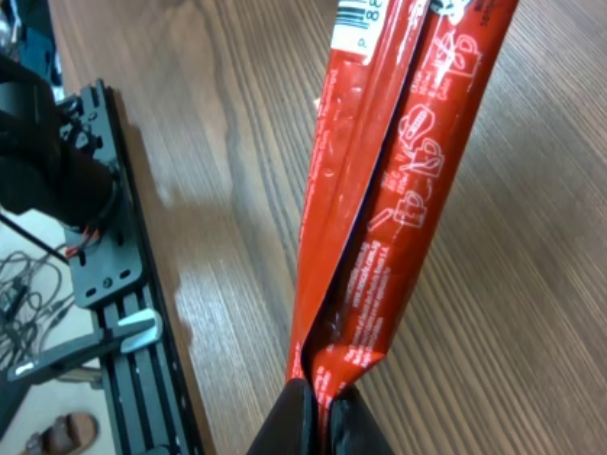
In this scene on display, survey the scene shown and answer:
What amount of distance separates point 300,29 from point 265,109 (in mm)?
91

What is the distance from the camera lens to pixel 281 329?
0.36 metres

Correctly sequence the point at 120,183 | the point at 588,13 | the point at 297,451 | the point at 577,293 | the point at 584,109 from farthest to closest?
1. the point at 120,183
2. the point at 588,13
3. the point at 584,109
4. the point at 577,293
5. the point at 297,451

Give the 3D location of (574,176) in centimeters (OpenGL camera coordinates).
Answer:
(19.3, 3.7, -32.4)

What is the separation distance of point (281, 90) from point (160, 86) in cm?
14.3

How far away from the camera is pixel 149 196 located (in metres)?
0.45

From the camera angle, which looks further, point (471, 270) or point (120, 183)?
point (120, 183)

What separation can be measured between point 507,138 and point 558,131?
36 millimetres

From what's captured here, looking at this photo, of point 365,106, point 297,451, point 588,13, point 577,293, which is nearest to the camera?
point 297,451

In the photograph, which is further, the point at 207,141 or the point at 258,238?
the point at 207,141

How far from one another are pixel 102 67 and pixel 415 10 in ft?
1.77

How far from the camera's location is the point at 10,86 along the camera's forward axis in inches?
12.61

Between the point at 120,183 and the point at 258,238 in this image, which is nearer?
the point at 258,238

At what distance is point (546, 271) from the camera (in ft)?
1.02

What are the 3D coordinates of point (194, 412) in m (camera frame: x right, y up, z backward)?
(-0.083, -0.142, -0.363)

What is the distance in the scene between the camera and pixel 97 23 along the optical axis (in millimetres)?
569

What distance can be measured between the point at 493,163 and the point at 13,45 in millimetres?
1896

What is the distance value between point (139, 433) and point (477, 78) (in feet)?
1.19

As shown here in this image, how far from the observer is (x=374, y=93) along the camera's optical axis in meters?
0.09

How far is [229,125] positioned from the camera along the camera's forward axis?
44.7cm

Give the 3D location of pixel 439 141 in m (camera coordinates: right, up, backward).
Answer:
(0.024, 0.015, -0.083)

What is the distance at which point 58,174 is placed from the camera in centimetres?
34.0

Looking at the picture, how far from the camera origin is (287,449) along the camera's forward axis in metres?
0.07
